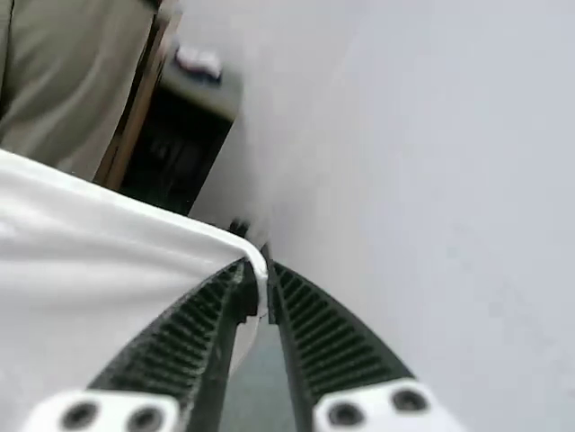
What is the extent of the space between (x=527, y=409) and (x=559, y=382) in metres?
0.053

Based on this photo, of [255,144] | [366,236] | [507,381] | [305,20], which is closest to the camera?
[507,381]

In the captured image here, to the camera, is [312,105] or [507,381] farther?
[312,105]

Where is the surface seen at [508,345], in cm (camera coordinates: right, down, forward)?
(27.8, 16.5, 50.4)

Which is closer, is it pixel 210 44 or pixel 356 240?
pixel 356 240

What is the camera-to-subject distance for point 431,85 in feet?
2.369

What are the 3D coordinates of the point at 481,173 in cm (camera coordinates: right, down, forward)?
(28.7, -5.4, 59.1)

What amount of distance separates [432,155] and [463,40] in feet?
0.633

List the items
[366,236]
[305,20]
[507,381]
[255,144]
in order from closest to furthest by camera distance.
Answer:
[507,381]
[366,236]
[305,20]
[255,144]

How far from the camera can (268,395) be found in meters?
0.532

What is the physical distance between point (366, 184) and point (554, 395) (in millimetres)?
499

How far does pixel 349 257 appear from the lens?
854 mm

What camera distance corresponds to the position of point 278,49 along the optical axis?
1112 millimetres

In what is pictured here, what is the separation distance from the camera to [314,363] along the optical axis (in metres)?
0.090

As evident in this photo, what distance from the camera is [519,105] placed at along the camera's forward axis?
0.554 m

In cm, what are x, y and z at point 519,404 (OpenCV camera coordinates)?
(27.6, 22.5, 47.4)

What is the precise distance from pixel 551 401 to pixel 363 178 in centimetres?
52.0

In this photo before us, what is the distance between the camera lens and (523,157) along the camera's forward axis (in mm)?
533

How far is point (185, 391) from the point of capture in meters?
0.082

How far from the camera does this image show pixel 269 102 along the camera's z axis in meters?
1.191

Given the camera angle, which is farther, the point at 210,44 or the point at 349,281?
the point at 210,44

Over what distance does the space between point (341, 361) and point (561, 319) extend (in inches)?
18.65

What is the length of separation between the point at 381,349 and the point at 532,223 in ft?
1.646
